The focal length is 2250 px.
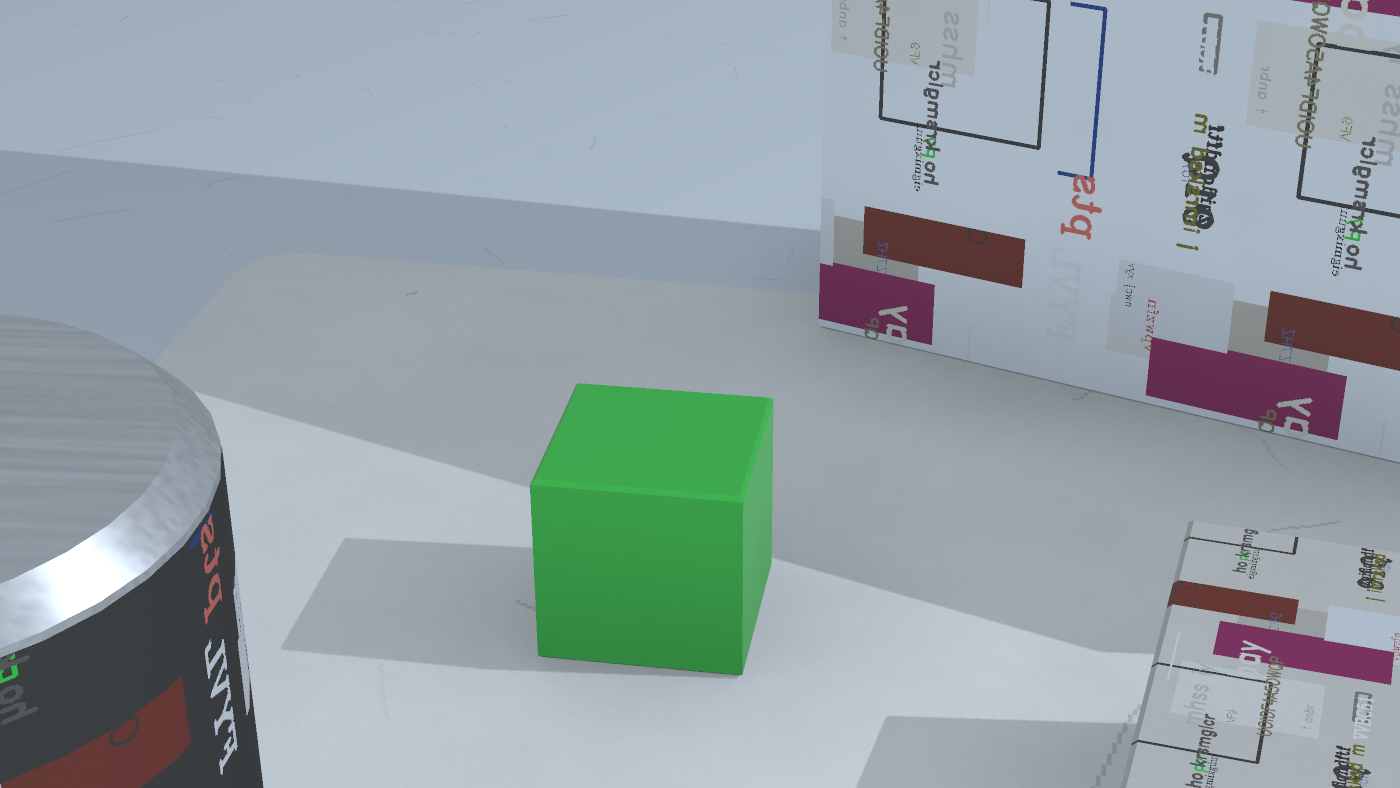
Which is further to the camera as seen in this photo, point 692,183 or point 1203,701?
point 692,183

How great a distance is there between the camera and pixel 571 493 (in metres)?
0.370

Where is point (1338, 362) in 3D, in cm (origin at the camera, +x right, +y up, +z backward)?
(12.5, 0.6, -44.1)

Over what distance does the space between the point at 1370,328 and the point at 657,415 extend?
14.5 cm

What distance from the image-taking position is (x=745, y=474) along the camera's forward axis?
0.372 metres

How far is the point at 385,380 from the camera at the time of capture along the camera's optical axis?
0.478 m

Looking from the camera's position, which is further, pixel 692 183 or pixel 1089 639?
pixel 692 183

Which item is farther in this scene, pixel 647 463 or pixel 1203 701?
pixel 647 463

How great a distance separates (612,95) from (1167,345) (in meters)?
0.220

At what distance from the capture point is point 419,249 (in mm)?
537

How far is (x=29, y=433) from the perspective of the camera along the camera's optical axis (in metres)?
0.233

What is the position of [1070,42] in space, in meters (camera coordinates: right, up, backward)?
(0.072, 0.069, -0.440)

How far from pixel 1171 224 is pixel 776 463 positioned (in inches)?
3.60

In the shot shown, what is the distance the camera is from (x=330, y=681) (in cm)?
38.2

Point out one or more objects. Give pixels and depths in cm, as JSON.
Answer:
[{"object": "cube", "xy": [653, 528], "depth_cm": 37.0}]

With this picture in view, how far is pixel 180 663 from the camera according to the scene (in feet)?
0.740

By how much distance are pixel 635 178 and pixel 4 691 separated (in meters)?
0.380

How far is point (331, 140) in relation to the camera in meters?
0.599
